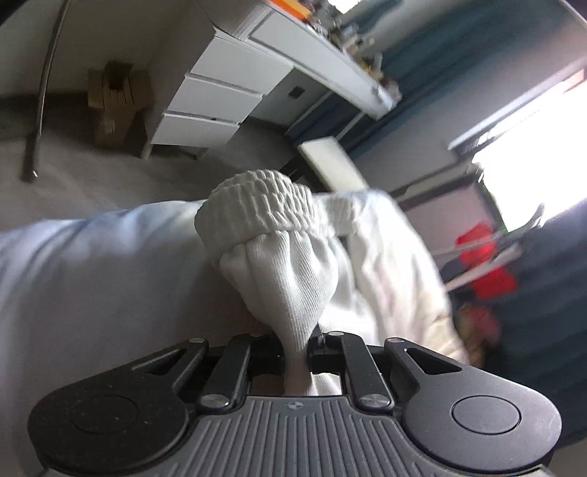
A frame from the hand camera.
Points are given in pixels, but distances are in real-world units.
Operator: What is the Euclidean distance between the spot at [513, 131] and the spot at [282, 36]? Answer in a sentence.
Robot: The Euclidean distance from the spot at [513, 131] to the spot at [282, 36] measures 157.7 cm.
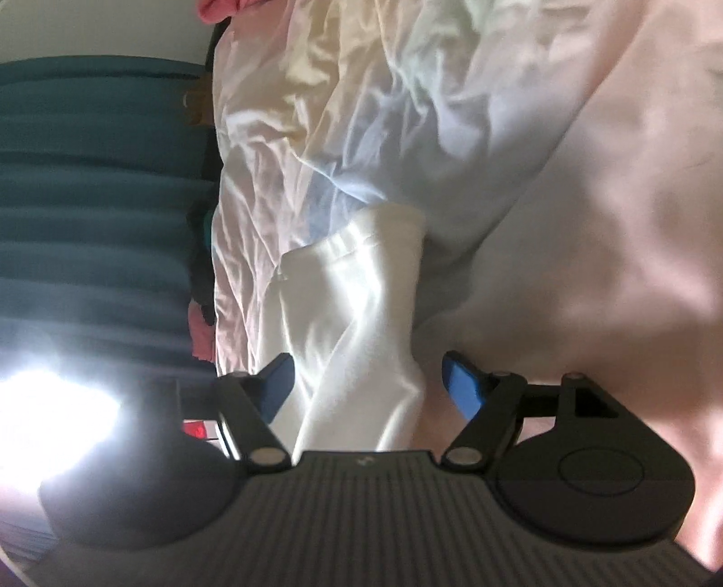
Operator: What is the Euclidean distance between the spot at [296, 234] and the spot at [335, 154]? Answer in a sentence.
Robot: The Euclidean distance from the spot at [296, 234] to the spot at [335, 154] measures 11.0 cm.
